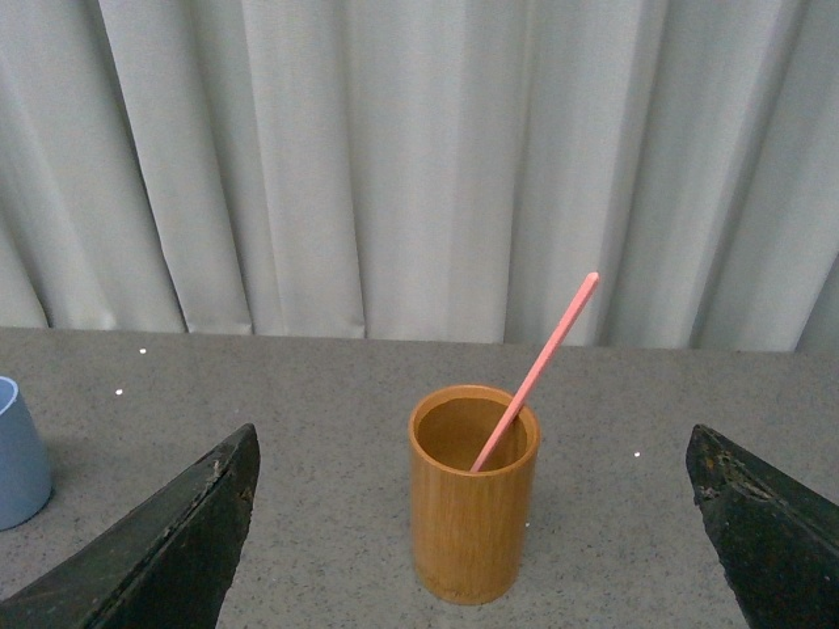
Suppose the cup is slid to the left in the camera's view while the gripper stays still. Relative to the gripper, is the cup moving away from it or toward it?
away from it
Does dragging the cup leftward take it away from the middle of the image?
yes
